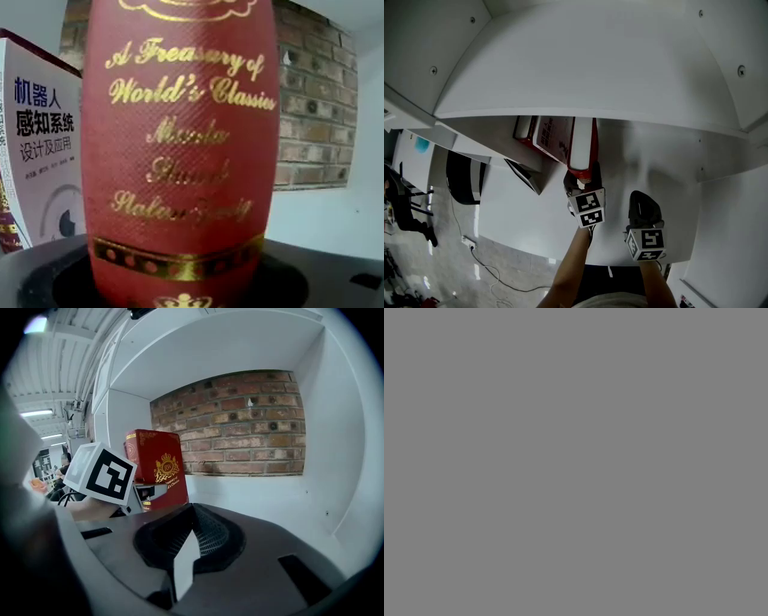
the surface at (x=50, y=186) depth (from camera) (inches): 5.0
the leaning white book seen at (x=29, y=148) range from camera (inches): 3.9
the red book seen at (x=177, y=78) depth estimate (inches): 2.0
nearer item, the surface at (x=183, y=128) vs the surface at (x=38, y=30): surface at (x=183, y=128)
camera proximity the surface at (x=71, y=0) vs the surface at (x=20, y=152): surface at (x=20, y=152)
